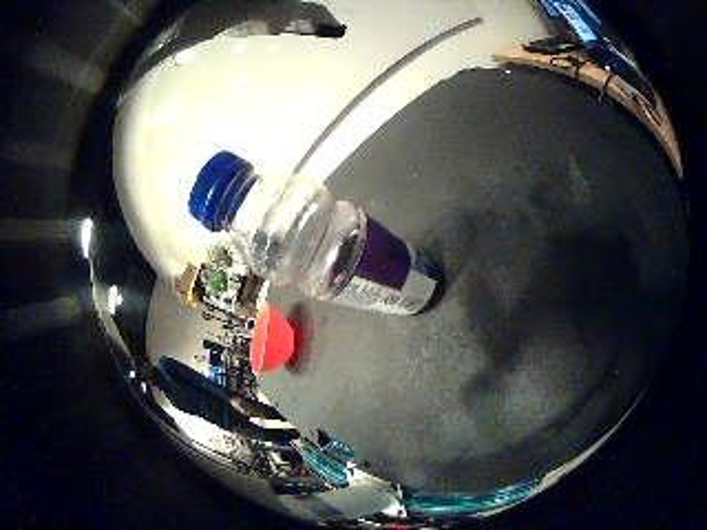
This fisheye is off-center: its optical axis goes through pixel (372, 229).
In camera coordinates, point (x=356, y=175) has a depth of 51 centimeters.
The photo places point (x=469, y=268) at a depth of 15 centimeters.
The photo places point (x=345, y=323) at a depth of 22 centimeters.
